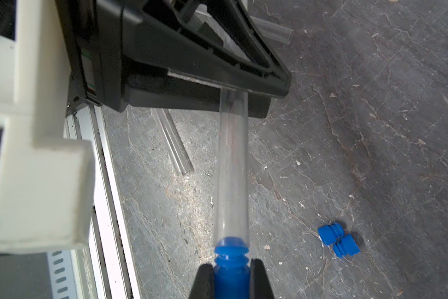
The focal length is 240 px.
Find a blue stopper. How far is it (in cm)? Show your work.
Position in the image: (231, 286)
Edges: (213, 273), (249, 273)
Apparent size = 249 - 213 = 36 px
Physical size ≈ 1.4 cm
Distance from the camera = focal length · physical size / apparent size = 240 · 1.4 / 36 = 9.3 cm
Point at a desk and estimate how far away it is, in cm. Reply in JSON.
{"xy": [441, 236], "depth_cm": 21.1}
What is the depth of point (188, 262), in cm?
26.9
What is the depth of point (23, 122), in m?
0.063
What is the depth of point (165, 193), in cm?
28.9
